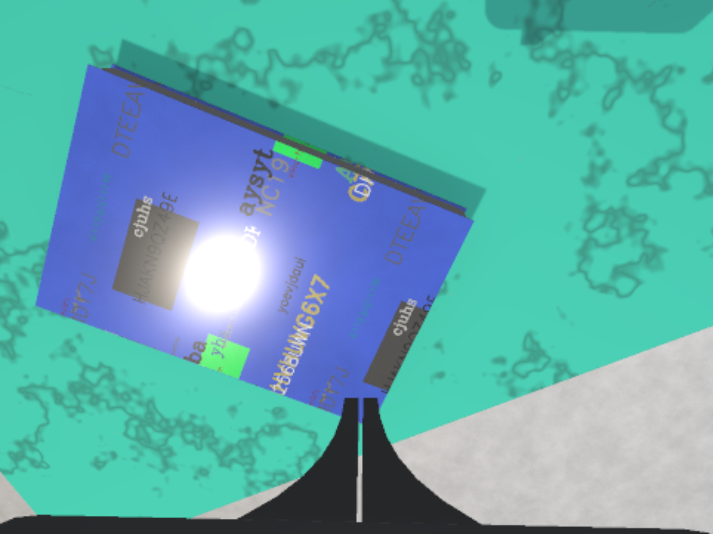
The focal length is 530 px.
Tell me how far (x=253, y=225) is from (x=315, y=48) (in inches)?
3.92

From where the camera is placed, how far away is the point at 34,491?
394 millimetres

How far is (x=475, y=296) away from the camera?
1.052 ft

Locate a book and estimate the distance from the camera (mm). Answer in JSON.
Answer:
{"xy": [241, 244], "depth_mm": 287}

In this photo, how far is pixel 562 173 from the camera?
0.953 ft

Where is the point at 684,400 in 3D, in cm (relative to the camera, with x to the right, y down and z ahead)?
(78.2, 31.6, 127.1)

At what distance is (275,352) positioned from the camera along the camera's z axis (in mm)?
312

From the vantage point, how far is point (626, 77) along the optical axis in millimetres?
270

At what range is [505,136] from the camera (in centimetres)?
28.4

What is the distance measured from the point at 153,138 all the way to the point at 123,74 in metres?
0.040

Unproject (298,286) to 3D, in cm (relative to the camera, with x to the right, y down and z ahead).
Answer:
(-3.3, 1.0, 29.5)

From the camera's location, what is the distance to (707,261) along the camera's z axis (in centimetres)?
30.6

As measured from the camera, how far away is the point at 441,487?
1.399m
